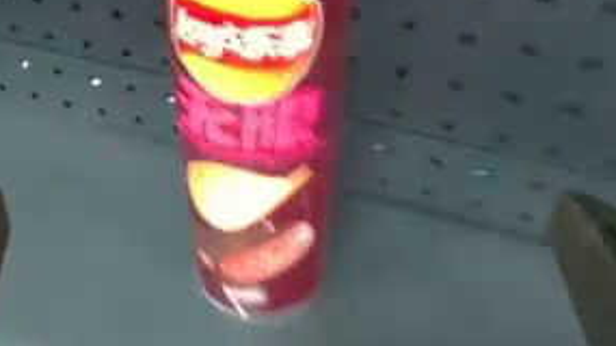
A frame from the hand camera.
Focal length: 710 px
Depth-wise, of the can at x=256, y=109 and pixel x=413, y=57, the nearer is the can at x=256, y=109.
Checking pixel x=282, y=70 against pixel x=461, y=24, the one with less depth is pixel x=282, y=70.
The depth at pixel x=65, y=191 is 15.6 inches.
In camera coordinates, pixel x=115, y=267 has a depth of 14.2 inches.
The camera is separated from pixel x=206, y=316 by 13.5 inches.
In this image, the depth of pixel x=459, y=210 is roughly 15.2 inches.
